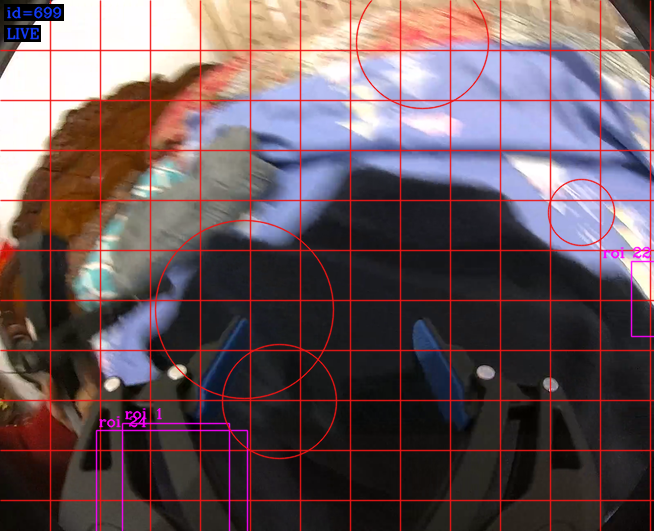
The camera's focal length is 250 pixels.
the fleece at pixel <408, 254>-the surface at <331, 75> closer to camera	the fleece at pixel <408, 254>
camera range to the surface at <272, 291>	0.25 m
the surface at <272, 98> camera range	0.51 m
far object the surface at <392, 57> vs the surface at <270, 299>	the surface at <392, 57>
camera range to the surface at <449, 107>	0.32 m
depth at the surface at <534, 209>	0.23 m
